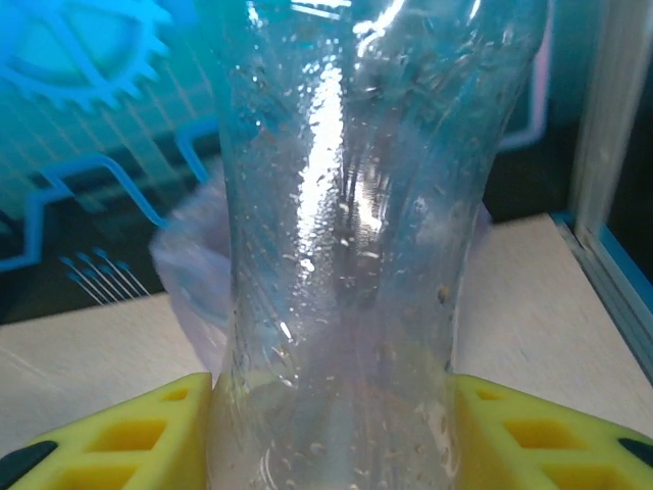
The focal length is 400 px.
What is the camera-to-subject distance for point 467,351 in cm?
51.4

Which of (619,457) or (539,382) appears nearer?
(619,457)

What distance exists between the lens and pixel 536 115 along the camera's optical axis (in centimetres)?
52.0

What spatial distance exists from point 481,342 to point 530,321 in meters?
0.070

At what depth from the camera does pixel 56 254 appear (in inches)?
27.64

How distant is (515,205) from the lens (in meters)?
0.625

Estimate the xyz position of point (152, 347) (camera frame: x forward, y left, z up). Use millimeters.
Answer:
(678, 299, -168)

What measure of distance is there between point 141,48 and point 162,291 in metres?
0.451

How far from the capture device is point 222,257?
34.5 cm

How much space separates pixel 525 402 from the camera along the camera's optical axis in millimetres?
75

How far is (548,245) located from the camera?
0.592m

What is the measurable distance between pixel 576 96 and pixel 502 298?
27.6cm

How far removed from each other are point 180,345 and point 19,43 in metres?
0.463

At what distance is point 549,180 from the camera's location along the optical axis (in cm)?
59.2

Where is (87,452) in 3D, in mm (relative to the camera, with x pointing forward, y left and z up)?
(60, 36, -31)

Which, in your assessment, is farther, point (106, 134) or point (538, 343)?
point (106, 134)

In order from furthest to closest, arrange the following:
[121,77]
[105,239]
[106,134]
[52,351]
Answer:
[52,351] → [105,239] → [106,134] → [121,77]

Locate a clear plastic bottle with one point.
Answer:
(347, 256)
